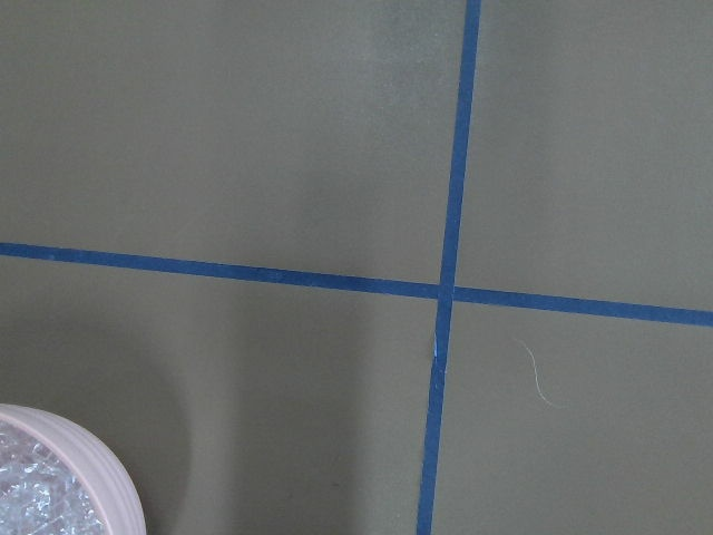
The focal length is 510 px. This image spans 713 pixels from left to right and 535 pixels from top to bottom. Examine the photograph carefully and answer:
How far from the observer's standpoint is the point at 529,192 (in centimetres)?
35.7

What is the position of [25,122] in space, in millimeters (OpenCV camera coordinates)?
(-253, -109, 390)

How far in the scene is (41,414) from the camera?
0.995 feet

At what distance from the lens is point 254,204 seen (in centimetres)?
37.2

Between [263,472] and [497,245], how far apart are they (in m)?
0.226

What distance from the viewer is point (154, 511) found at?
1.191 ft

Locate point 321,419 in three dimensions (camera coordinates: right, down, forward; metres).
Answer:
(-0.025, 0.107, 0.359)

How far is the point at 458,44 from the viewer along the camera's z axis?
1.205 feet

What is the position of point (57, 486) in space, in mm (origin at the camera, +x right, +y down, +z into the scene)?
(-189, 139, 322)

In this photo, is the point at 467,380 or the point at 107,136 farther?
the point at 107,136

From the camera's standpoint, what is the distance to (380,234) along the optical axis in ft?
1.192

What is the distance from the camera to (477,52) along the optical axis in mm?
366

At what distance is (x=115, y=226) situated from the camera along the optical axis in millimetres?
379

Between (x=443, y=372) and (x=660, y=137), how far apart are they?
219mm

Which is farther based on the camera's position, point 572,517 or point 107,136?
point 107,136

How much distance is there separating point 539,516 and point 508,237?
0.616 ft

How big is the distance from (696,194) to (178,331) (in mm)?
371

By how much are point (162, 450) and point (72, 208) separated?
0.620 feet

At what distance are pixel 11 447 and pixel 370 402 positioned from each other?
9.22 inches

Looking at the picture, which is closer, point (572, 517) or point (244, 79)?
point (572, 517)

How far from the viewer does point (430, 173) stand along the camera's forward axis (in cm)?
36.3
